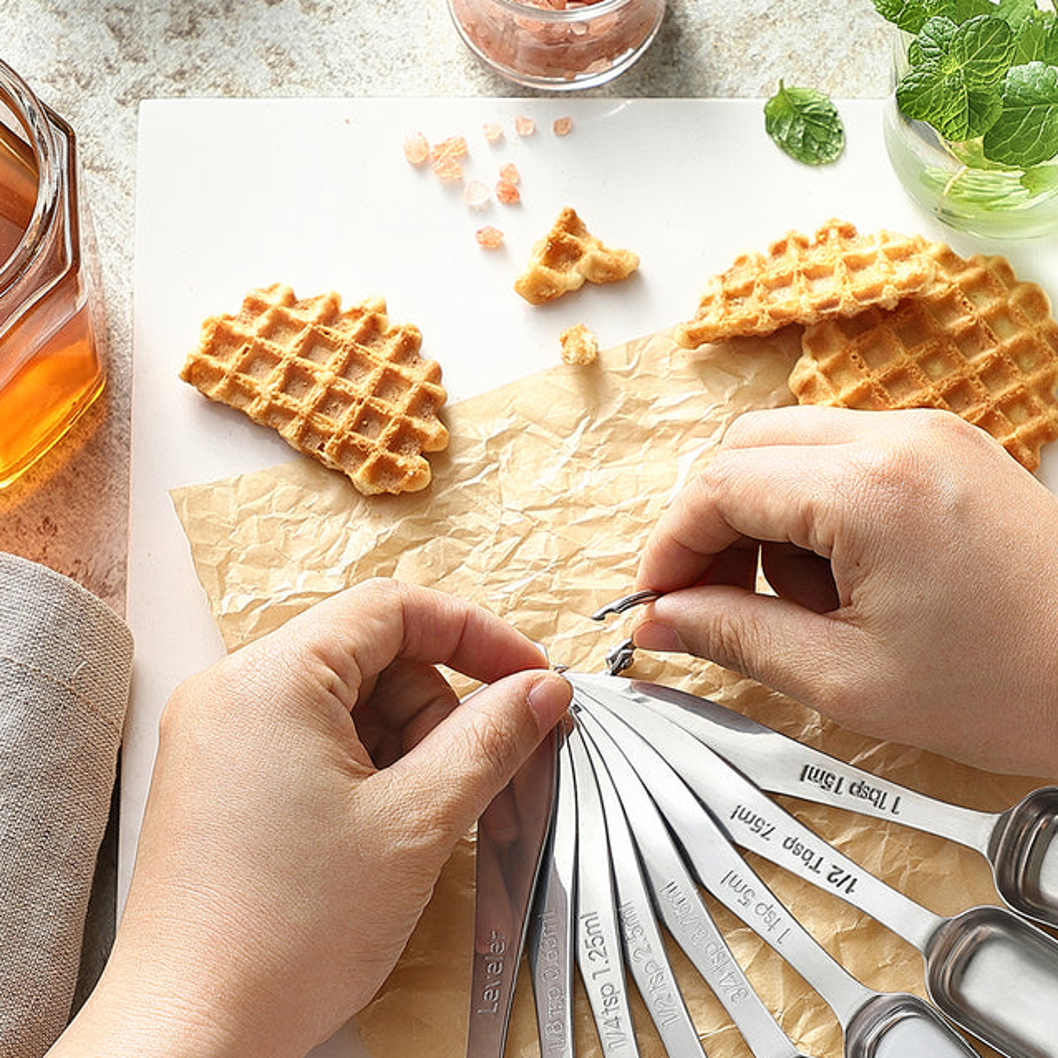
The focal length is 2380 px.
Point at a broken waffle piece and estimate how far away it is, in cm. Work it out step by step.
Pixel: (815, 282)
Opposite edges: (675, 332), (947, 246)
Apparent span = √((947 − 675)² + (332 − 246)²) = 285 px
Real span ≈ 6.8 cm
Depth = focal length × real span ÷ apparent span = 2380 × 6.8 ÷ 285 = 56.8 cm
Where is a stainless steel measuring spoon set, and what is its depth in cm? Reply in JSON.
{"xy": [896, 1052], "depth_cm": 53.4}
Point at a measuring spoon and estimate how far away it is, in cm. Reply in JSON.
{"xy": [1019, 843], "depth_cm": 54.2}
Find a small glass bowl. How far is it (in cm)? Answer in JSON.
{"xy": [538, 27], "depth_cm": 56.5}
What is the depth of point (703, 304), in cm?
57.1
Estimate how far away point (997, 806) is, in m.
0.550
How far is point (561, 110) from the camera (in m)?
0.588
